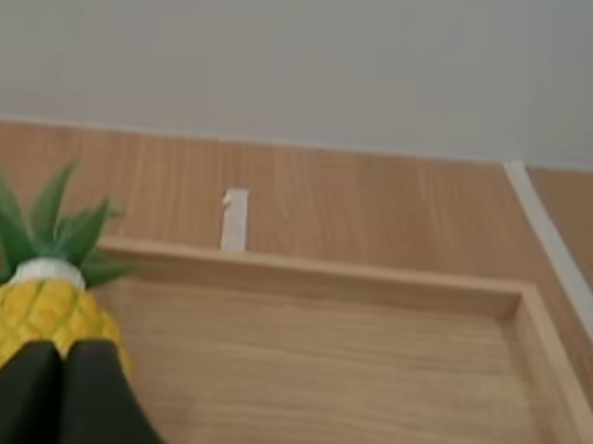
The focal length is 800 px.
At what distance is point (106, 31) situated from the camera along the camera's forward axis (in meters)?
0.458

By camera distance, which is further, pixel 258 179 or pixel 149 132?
pixel 149 132

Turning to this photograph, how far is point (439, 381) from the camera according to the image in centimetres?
31.0

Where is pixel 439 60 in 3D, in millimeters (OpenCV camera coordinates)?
(81, -94, 474)

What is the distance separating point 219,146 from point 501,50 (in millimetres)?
170

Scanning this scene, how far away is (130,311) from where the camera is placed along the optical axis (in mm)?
313

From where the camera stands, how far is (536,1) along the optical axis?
455mm

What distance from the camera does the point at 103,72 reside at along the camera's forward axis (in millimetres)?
473

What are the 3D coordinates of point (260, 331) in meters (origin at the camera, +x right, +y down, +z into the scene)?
(-0.015, 0.042, 0.316)

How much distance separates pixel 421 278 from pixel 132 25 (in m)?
0.231

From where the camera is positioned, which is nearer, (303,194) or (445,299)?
(445,299)

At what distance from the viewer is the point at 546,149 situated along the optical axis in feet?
1.662

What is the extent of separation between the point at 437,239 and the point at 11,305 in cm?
22.5

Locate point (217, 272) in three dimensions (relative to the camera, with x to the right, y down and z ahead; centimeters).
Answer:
(-3.4, 2.1, 33.6)

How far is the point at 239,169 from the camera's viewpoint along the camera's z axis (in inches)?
16.79

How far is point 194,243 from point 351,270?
0.247 ft

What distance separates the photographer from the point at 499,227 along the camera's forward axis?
0.411 metres

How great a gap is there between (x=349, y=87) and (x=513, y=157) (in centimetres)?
11.0

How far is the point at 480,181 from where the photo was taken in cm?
44.8

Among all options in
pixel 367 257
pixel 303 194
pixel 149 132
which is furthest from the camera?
pixel 149 132

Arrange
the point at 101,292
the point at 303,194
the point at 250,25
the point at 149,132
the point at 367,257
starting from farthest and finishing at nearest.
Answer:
the point at 149,132, the point at 250,25, the point at 303,194, the point at 367,257, the point at 101,292

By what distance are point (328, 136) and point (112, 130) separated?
135mm

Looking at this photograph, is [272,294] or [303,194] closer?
[272,294]
